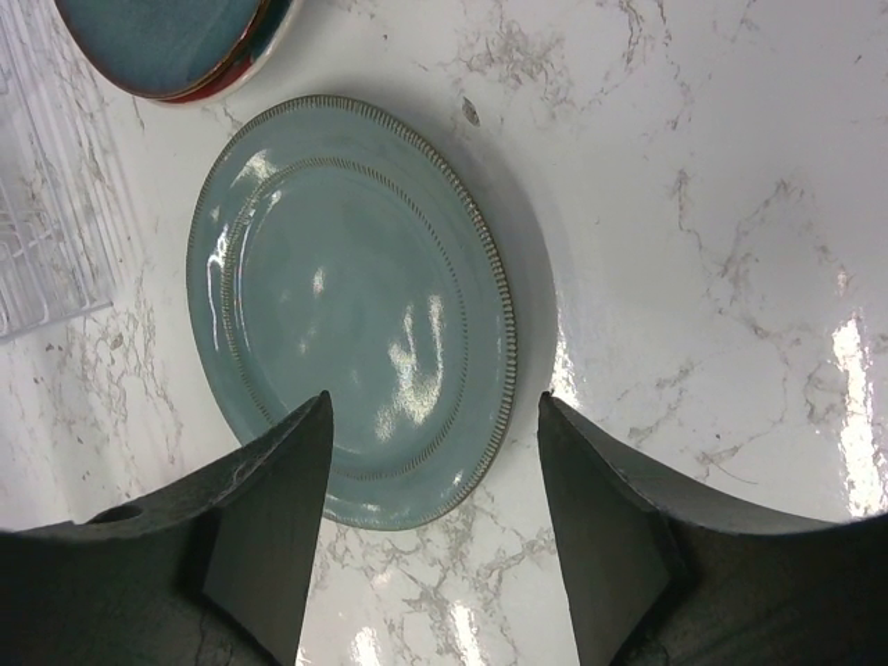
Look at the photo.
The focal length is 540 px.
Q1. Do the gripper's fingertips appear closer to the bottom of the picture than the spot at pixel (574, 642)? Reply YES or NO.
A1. NO

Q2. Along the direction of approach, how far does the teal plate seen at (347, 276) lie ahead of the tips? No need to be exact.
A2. 0.12 m

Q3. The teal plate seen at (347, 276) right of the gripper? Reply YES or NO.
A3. NO

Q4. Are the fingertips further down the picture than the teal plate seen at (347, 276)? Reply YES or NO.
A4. YES

